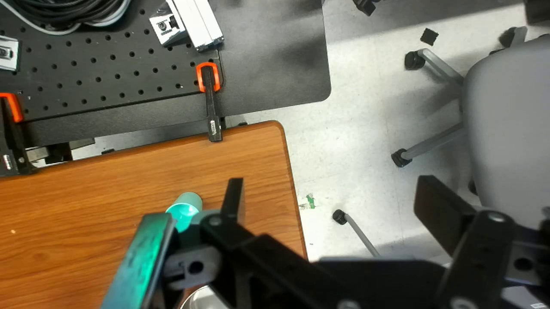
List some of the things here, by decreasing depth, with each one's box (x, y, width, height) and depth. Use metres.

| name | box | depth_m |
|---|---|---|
| gray office chair | [391, 27, 159, 201] | 0.752 |
| black orange clamp | [196, 62, 27, 80] | 0.428 |
| black perforated metal plate | [0, 0, 221, 121] | 0.424 |
| turquoise cup | [166, 192, 36, 40] | 0.420 |
| silver metal bracket | [150, 0, 74, 52] | 0.416 |

